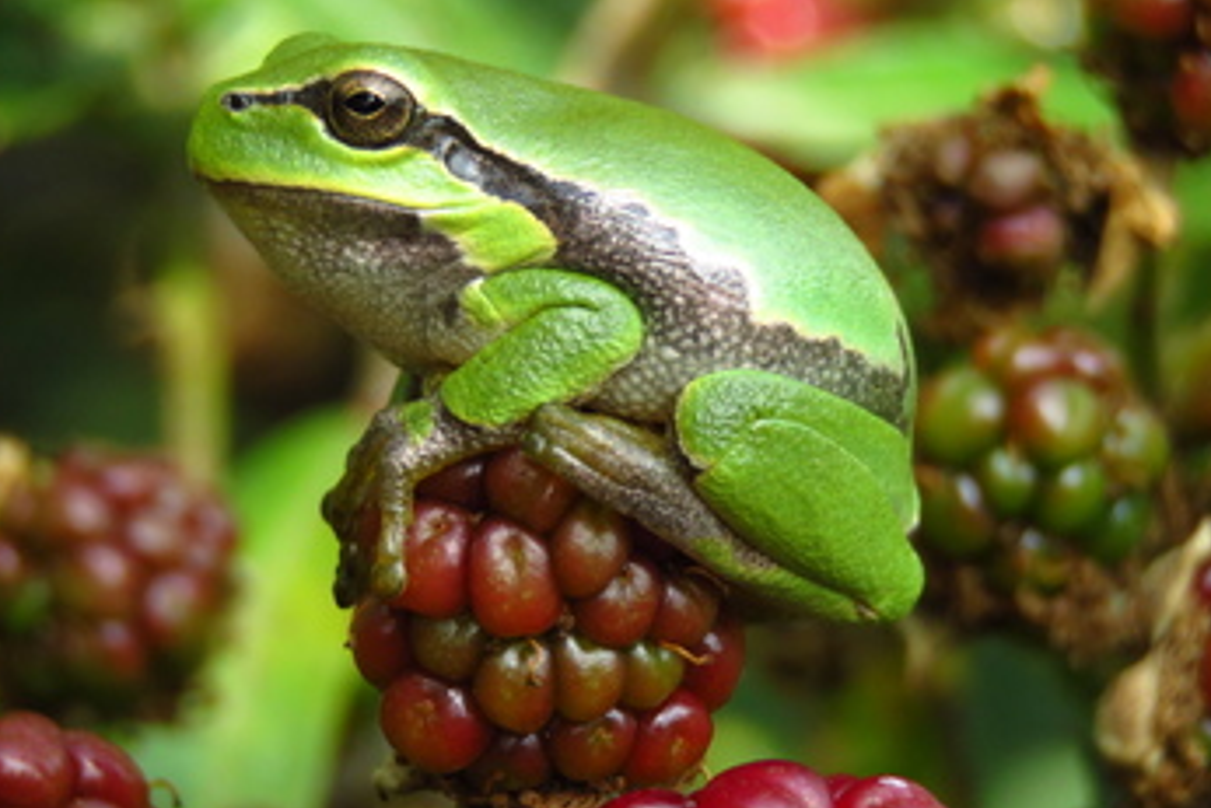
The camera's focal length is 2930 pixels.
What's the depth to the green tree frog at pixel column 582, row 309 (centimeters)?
About 13.3 cm from the camera.

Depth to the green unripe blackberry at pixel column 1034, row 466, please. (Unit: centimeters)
I'd estimate 14.1 cm.

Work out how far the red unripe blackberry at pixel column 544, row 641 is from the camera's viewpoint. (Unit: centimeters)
Close to 12.1 cm.

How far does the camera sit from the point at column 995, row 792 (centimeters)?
Depth: 17.6 cm.

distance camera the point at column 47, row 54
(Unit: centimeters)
The depth is 18.6 cm.

